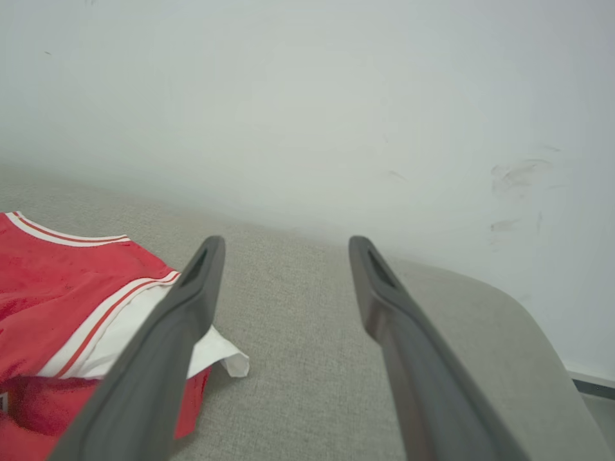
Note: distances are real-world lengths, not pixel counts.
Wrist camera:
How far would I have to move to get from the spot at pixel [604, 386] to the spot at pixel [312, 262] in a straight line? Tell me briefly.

roughly 819 mm

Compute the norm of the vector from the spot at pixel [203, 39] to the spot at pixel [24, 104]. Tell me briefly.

Looks like 421 mm.

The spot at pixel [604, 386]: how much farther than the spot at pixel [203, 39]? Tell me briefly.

About 259 mm further away.

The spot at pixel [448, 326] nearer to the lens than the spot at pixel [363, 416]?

no

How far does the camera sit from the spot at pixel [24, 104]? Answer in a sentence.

The depth is 572 mm.

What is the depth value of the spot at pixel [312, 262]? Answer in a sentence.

I'd estimate 403 mm.

